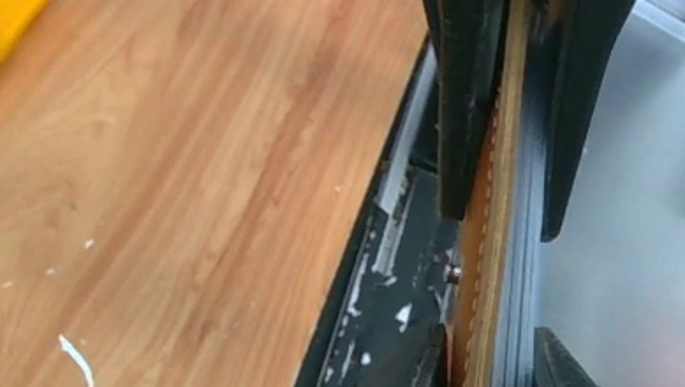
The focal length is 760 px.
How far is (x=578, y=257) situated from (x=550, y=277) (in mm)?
39

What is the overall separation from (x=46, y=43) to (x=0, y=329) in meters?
0.20

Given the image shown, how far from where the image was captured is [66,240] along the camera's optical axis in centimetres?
46.2

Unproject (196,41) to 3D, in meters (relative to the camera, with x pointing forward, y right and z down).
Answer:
(0.579, -0.100, -0.108)

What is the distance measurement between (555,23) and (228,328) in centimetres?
36.4

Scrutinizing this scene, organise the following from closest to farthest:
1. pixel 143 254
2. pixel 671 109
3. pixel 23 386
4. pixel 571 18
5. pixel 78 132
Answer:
pixel 571 18, pixel 23 386, pixel 143 254, pixel 78 132, pixel 671 109

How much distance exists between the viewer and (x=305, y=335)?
1.545ft

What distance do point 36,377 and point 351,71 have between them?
32.1cm

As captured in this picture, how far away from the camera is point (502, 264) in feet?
0.38

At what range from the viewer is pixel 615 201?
63.3 centimetres

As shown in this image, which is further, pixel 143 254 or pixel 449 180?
pixel 143 254

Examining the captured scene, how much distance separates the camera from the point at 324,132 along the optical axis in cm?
56.9

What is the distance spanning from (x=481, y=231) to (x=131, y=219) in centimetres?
38.8

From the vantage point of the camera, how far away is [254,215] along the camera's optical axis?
1.674 ft

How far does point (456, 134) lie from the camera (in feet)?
0.41

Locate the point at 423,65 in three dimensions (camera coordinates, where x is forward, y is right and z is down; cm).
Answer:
(65.0, 7.1, -10.8)

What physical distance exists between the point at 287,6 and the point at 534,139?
538 millimetres

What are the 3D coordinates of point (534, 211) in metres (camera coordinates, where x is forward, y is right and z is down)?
(0.118, 0.031, 0.003)

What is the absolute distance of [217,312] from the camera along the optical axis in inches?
18.21

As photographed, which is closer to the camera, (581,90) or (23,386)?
(581,90)

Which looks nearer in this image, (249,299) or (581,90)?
(581,90)

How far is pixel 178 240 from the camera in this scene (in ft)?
1.59

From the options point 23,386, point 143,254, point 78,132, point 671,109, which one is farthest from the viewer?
point 671,109
